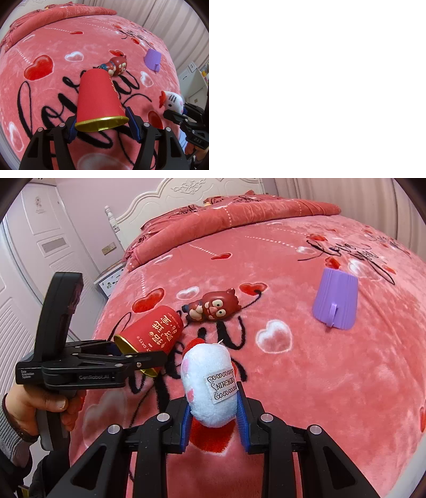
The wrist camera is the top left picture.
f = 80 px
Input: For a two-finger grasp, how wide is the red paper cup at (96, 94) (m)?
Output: roughly 0.054 m
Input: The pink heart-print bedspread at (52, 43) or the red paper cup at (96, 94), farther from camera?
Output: The more distant is the pink heart-print bedspread.
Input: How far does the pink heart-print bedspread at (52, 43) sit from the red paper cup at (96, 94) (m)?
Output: Estimated: 0.266 m.
